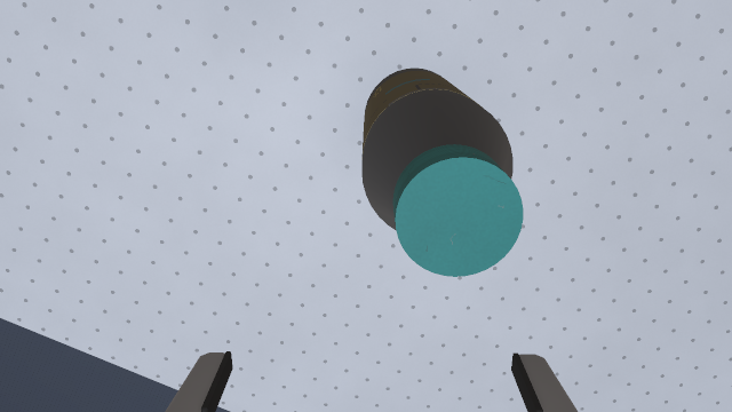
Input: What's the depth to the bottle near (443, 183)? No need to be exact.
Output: Depth: 5 inches.
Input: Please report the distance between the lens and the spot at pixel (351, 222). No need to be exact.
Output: I'd say 11 inches.
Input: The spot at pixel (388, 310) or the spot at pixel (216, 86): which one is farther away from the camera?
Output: I think the spot at pixel (388, 310).
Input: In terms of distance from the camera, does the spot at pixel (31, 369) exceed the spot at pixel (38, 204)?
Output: Yes
